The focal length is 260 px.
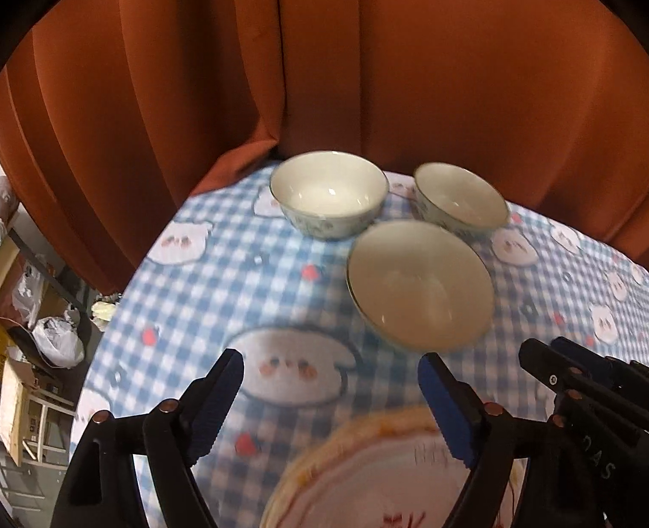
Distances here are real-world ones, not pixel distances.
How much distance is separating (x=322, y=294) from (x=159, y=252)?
8.84 inches

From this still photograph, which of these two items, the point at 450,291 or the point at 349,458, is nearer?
the point at 349,458

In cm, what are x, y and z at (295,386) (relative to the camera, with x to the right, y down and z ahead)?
(-2.5, 10.5, 20.7)

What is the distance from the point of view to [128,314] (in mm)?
242

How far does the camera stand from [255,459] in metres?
0.17

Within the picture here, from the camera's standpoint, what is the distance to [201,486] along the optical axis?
14.4cm

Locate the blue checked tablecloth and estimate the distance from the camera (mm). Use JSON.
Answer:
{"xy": [198, 291], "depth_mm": 264}

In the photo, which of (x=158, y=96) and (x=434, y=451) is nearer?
(x=434, y=451)

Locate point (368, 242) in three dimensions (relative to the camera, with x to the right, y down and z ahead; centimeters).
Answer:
(3.6, -1.8, 21.6)

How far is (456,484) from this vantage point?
0.12 metres

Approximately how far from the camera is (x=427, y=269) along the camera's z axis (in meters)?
0.23

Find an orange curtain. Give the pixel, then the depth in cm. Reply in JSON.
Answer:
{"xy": [369, 68], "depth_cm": 26.8}

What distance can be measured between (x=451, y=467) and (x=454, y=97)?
40.7 centimetres

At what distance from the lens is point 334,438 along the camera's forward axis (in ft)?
0.49

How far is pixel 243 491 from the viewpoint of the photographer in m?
0.15

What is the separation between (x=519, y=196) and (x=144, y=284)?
59.3cm

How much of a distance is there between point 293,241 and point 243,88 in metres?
0.28

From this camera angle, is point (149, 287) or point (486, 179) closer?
point (149, 287)

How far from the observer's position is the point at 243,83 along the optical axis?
334mm
